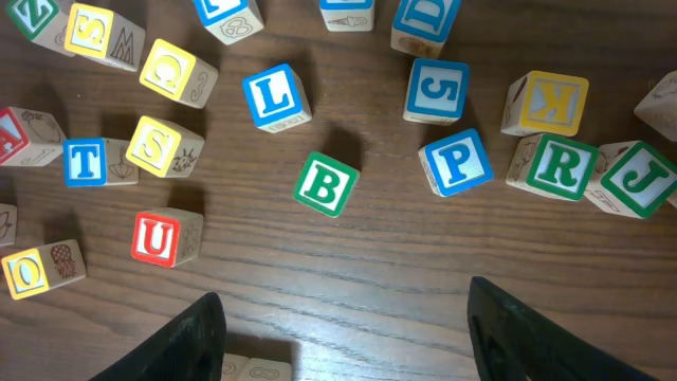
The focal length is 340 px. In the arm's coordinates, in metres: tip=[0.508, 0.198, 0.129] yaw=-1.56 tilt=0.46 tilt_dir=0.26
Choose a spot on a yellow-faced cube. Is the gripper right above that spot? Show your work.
Yellow-faced cube: at (165, 147)
Where the gripper would land: (361, 244)
Error right in the picture ≈ -0.117 m
Error up in the picture ≈ 0.061 m
Picture right, in the arm's axes = (cos(yaw), sin(yaw)) = (cos(-1.56), sin(-1.56)) = (0.011, -1.000)
Picture up, in the arm's axes = (-sin(yaw), cos(yaw)) = (1.000, 0.011)
Move = error right * picture right + error up * picture up = -0.117 * (0.011, -1.000) + 0.061 * (1.000, 0.011) = (0.060, 0.118) m
New position = tip + move = (0.508, 0.198) + (0.060, 0.118) = (0.568, 0.316) m
Length of the move = sqrt(0.060^2 + 0.118^2) = 0.132 m
Lined up (within 0.02 m)? 0.132 >= 0.02, so no
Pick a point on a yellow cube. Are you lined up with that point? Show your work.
Yellow cube: at (104, 37)
Where the gripper would land: (361, 244)
Error right in the picture ≈ -0.158 m
Error up in the picture ≈ 0.130 m
Picture right, in the arm's axes = (cos(yaw), sin(yaw)) = (cos(-1.56), sin(-1.56)) = (0.011, -1.000)
Picture up, in the arm's axes = (-sin(yaw), cos(yaw)) = (1.000, 0.011)
Move = error right * picture right + error up * picture up = -0.158 * (0.011, -1.000) + 0.130 * (1.000, 0.011) = (0.128, 0.159) m
New position = tip + move = (0.508, 0.198) + (0.128, 0.159) = (0.636, 0.357) m
Length of the move = sqrt(0.128^2 + 0.159^2) = 0.204 m
Lined up (within 0.02 m)? 0.204 >= 0.02, so no
